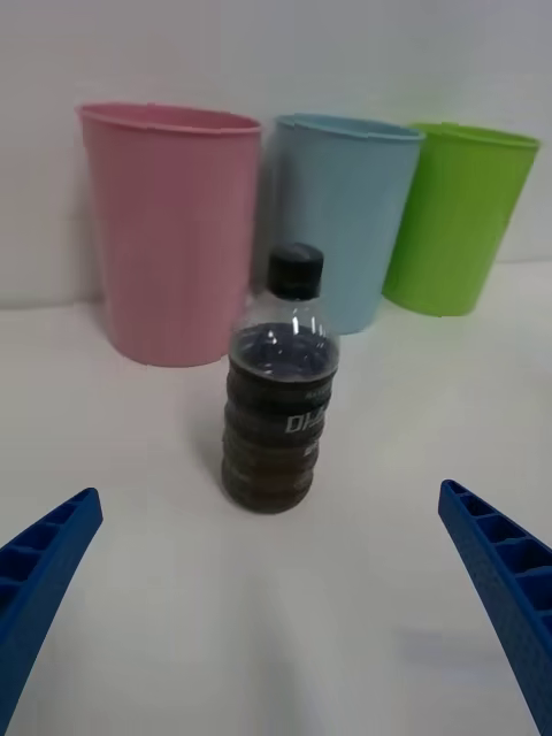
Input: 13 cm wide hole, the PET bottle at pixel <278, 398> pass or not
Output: yes
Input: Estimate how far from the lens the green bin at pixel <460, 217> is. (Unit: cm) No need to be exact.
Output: The depth is 55 cm.
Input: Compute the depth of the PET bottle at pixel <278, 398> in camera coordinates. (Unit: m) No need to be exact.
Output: Somewhere near 0.26 m.
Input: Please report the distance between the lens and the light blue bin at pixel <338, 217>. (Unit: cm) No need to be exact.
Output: About 47 cm from the camera.
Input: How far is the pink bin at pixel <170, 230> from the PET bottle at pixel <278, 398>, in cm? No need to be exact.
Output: My estimate is 20 cm.
